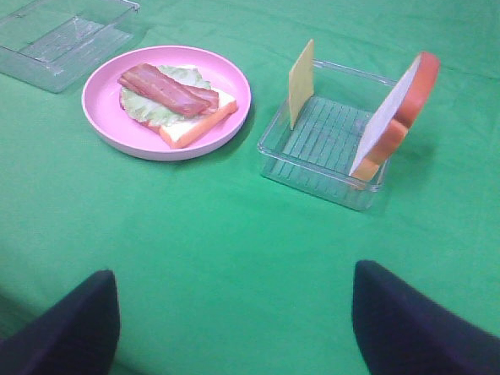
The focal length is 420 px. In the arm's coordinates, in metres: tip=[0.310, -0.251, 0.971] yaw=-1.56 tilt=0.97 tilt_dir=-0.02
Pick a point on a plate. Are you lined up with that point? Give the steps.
Plate: at (127, 137)
Where the gripper would land if lowered vertically: below the image
Error right in the image ≈ -0.102 m
Error up in the image ≈ 0.290 m
Image right, in the arm's axes = (cos(yaw), sin(yaw)) = (cos(-1.56), sin(-1.56)) = (0.011, -1.000)
Image up, in the arm's axes = (-sin(yaw), cos(yaw)) = (1.000, 0.011)
Move = error right × image right + error up × image up = -0.102 × (0.011, -1.000) + 0.290 × (1.000, 0.011) = (0.289, 0.105) m
Goal = tip + move = (0.310, -0.251) + (0.289, 0.105) = (0.599, -0.146) m
Length of the move = √(0.289² + 0.105²) = 0.307 m
Lined up (within 0.02 m)? 0.307 ≥ 0.02, so no
